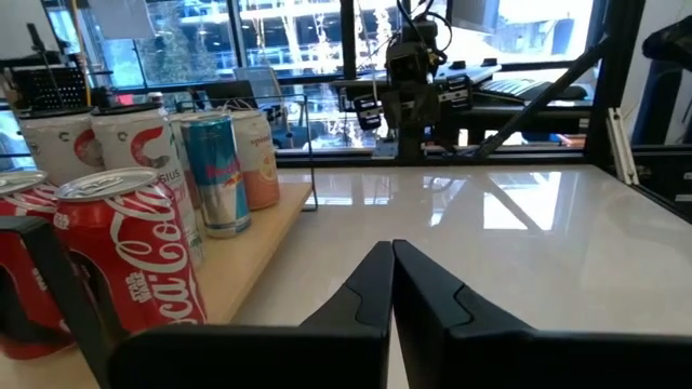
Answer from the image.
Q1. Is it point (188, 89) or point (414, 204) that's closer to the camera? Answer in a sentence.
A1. Between point (414, 204) and point (188, 89), the nearer to the camera turns out to be point (414, 204).

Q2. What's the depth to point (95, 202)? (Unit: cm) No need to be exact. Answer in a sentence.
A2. Point (95, 202) appears at a camera distance of 19 centimetres.

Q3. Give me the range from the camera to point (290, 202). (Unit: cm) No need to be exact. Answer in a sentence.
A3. The distance from the camera to point (290, 202) is 48 centimetres.

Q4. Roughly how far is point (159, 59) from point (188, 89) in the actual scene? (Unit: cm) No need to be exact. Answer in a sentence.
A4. The straight-line distance between point (159, 59) and point (188, 89) is 73 centimetres.

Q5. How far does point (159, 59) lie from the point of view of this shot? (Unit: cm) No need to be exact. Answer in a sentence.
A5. The camera is separated from point (159, 59) by 294 centimetres.

